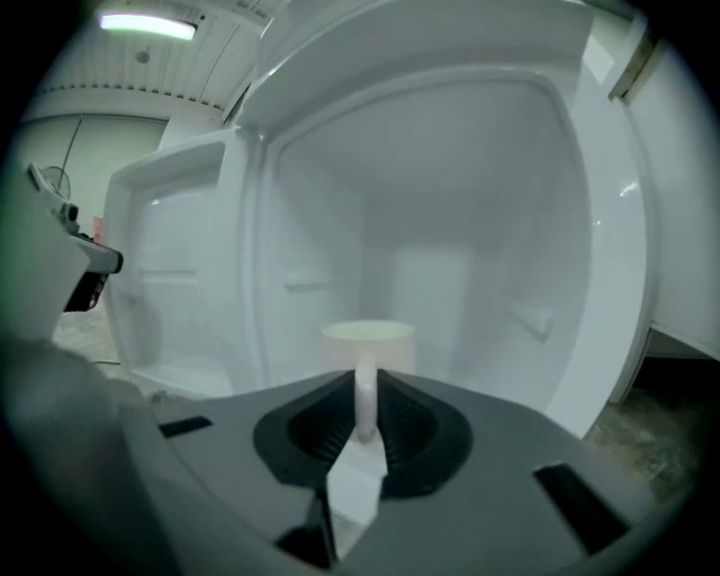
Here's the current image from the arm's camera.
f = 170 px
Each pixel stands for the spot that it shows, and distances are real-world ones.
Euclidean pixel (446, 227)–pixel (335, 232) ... 150 millimeters
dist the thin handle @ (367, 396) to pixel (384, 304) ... 178 millimeters
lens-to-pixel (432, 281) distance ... 224 millimeters
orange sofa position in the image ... Not in frame
